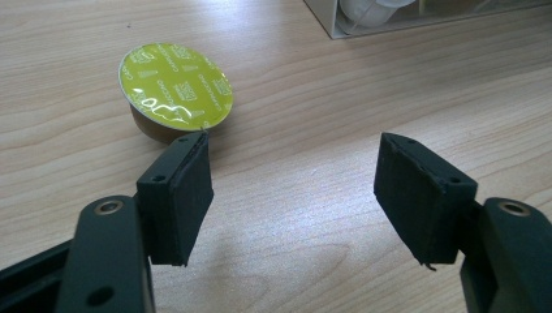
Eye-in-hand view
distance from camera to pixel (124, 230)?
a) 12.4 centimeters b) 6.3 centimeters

b)

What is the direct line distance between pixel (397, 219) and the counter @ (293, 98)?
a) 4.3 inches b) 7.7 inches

a)

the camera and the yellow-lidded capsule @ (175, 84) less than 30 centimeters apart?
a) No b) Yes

b)

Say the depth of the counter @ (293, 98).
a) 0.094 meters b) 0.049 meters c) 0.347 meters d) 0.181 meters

d)

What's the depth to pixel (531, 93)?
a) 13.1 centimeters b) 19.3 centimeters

b)

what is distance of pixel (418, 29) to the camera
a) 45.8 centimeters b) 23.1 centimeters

b)

